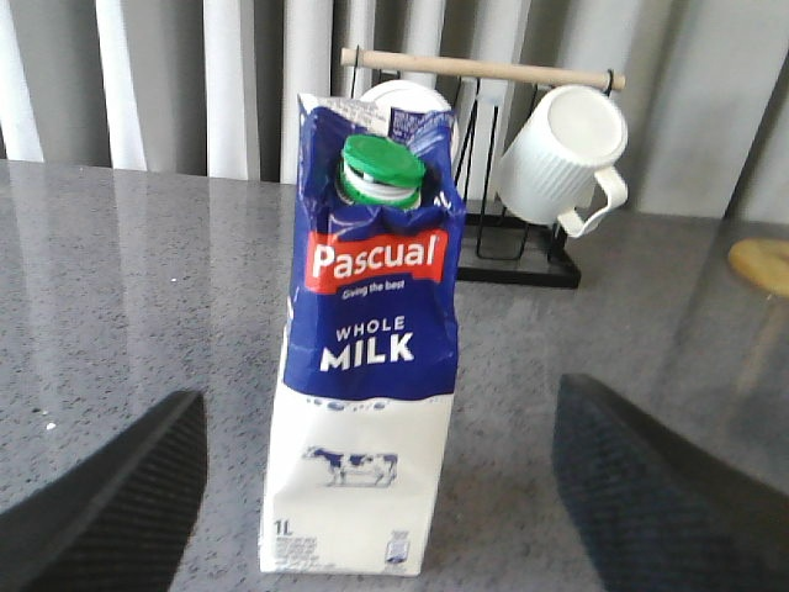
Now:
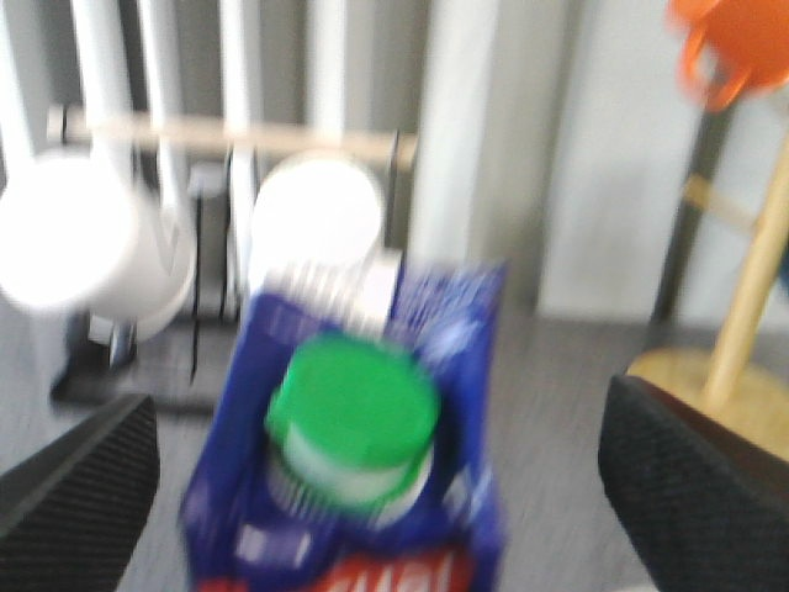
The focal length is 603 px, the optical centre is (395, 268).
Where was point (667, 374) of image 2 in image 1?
[750, 257]
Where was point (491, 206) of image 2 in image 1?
hidden
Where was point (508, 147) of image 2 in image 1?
[633, 79]
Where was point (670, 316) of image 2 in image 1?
[736, 218]
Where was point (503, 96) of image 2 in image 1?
[639, 37]
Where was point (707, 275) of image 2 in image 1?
[769, 185]
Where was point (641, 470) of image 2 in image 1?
on the gripper
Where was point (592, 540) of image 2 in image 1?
[751, 354]
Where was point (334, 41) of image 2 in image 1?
out of view
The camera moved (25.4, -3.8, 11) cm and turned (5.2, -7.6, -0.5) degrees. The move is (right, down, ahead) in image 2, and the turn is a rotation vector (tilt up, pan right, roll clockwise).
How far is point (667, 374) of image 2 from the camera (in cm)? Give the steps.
Match in image 1: (750, 257)
Lens distortion: small
Corrected for the turn = (750, 257) rotated by (-5.2, 7.6, 0.5) degrees = (869, 317)
Shift in x = 869 − 667 = 202 px
Pixels from centre = 869 − 395 = 474 px
Depth = (focal length × move right − pixels from centre × move ahead) / shift = (603 × 25.4 − 474 × 11) / 202 = (15316.2 − 5214) / 202 = 10102.2 / 202 = 50.0 cm
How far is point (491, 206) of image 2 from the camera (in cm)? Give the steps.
Match in image 1: hidden, so can't triangulate
Depth by eye ≈ 55.7 cm
